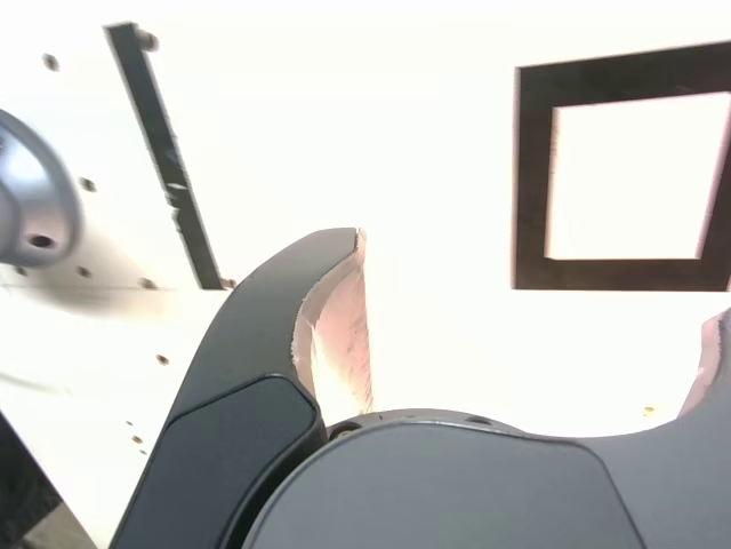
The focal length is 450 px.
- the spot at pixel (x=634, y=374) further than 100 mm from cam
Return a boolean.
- true
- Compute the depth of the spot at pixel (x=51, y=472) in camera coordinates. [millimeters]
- approx. 472 mm
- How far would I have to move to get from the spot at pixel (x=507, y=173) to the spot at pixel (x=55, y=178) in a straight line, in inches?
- approx. 10.1 in
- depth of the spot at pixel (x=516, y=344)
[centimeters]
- approx. 24.6 cm
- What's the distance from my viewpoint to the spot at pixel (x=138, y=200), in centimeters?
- approx. 26.4 cm
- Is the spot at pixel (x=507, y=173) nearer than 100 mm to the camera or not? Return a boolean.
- false
